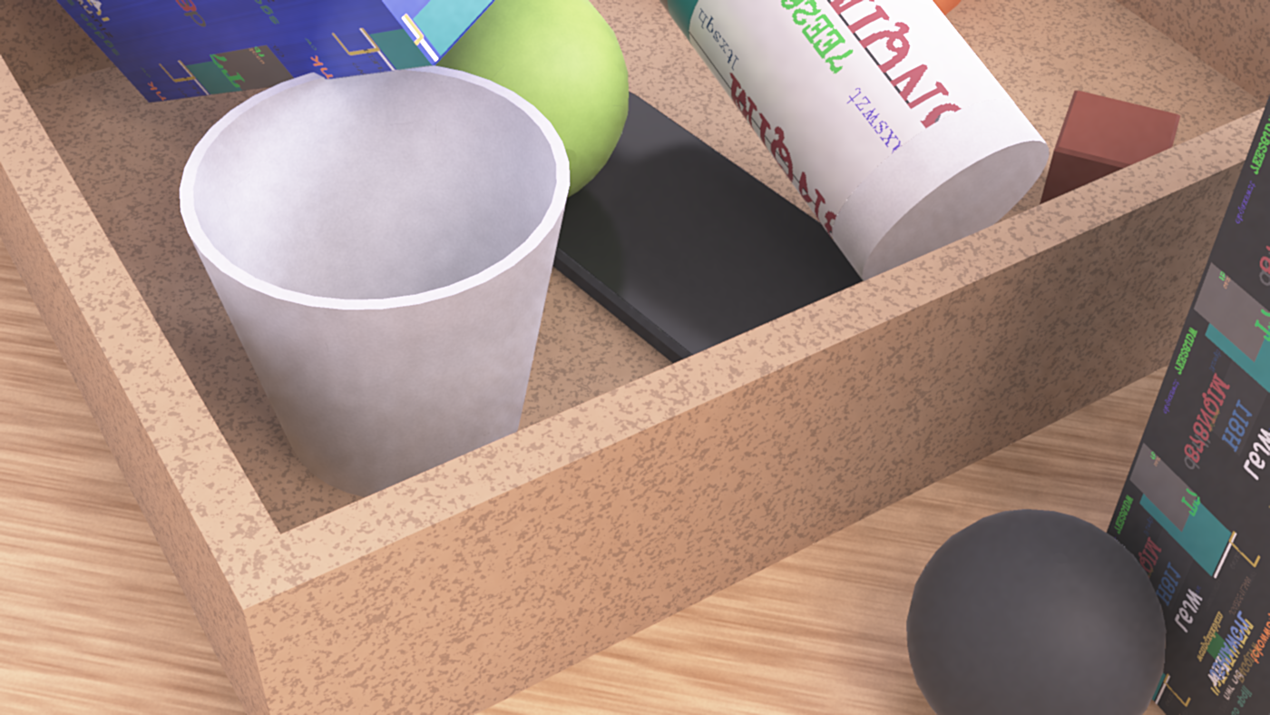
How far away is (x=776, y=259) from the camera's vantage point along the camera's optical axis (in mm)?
475

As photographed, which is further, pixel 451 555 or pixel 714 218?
pixel 714 218

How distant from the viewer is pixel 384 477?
0.409 m

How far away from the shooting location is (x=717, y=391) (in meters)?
0.350

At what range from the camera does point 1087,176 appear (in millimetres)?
479

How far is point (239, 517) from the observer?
32.3 centimetres

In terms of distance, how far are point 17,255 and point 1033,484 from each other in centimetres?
29.2

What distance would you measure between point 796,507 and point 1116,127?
17.2 cm

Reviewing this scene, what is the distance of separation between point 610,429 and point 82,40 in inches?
11.46

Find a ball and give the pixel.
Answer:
(1035, 621)

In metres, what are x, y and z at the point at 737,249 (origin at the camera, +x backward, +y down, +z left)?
(-0.478, -0.032, -0.031)

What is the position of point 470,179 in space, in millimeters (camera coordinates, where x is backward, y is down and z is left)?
(-426, -47, 44)

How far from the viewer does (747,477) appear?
0.377 meters

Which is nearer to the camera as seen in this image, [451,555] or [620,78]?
[451,555]

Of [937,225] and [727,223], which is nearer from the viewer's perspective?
[937,225]

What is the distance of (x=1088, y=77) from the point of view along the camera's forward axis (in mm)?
557

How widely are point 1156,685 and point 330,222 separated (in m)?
0.237

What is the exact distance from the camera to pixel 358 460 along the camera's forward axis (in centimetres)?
40.4
